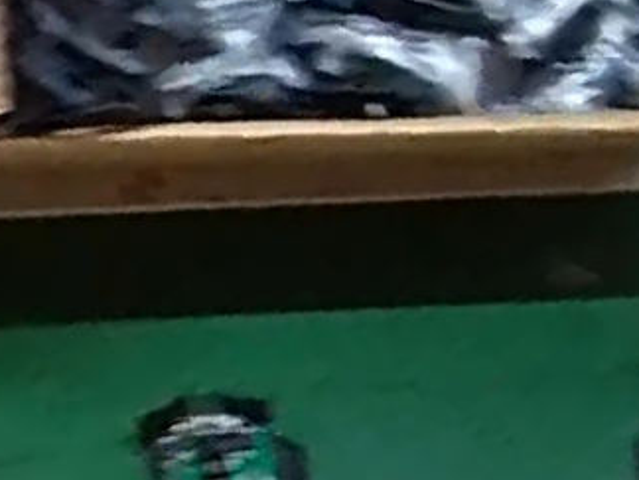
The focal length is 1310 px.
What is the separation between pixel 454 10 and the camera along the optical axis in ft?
1.78

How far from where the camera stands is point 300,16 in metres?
0.55

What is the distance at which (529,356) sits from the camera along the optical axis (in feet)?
2.01

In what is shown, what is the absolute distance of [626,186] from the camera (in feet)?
2.40

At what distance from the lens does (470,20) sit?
0.55m

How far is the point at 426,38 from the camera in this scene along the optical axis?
0.54 metres

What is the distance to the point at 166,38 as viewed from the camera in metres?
0.53

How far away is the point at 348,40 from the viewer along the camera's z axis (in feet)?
1.79
